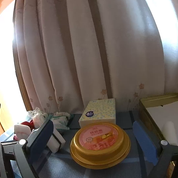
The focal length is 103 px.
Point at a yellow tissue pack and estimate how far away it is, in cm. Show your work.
Pixel: (100, 112)
Endpoints: (82, 114), (115, 110)
Size in the image = sqrt((115 - 82)^2 + (114 - 110)^2) = 33 px
Real size ≈ 9.1 cm
Depth = focal length * real size / size in the image = 103 * 9.1 / 33 = 28.4 cm
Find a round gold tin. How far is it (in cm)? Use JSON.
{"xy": [100, 143], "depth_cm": 16.1}
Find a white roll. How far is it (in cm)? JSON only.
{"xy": [170, 130], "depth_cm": 16.4}
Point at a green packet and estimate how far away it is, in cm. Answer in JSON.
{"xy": [61, 120], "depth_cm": 28.4}
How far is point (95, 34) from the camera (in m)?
0.28
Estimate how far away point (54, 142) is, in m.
0.18
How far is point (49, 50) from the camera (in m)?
0.29
